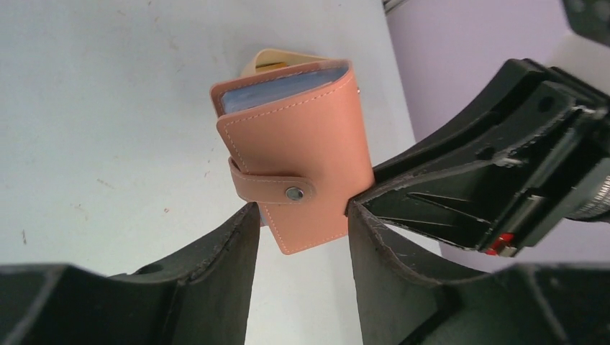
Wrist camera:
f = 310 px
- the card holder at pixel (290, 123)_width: 0.073 meters
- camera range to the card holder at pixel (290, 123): 0.145 meters
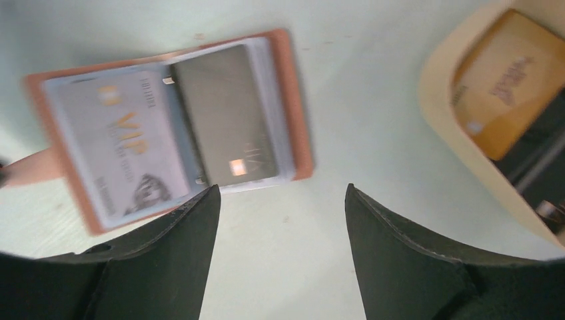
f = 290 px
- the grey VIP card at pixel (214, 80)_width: 0.048 meters
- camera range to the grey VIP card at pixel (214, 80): 0.176 meters
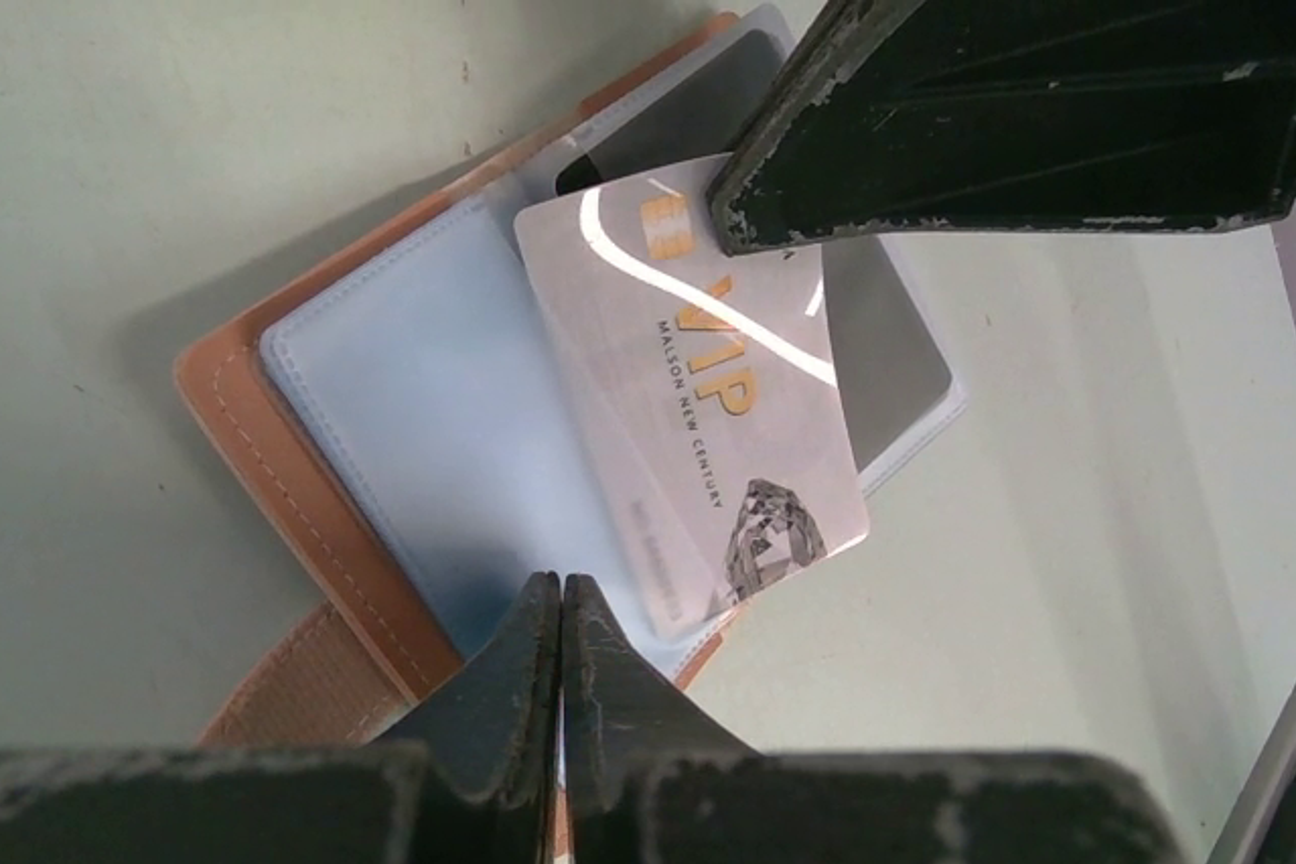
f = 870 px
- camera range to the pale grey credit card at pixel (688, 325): 0.162 meters
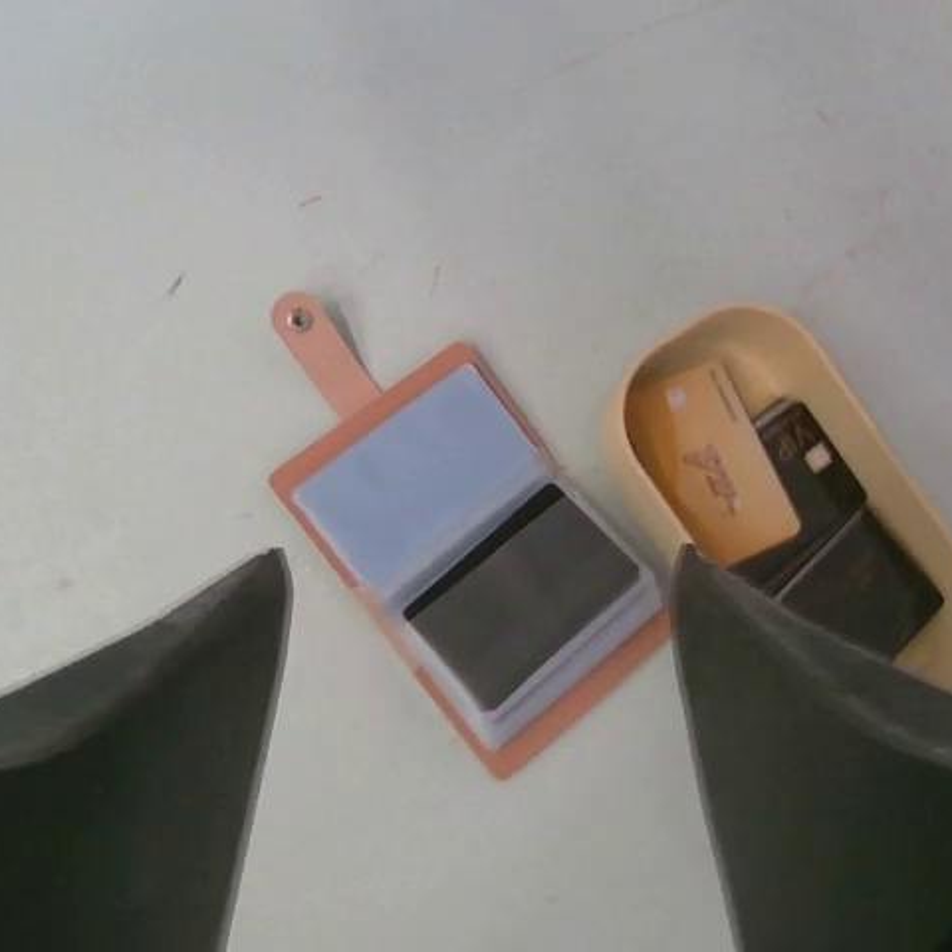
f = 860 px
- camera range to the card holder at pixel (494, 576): 0.348 meters
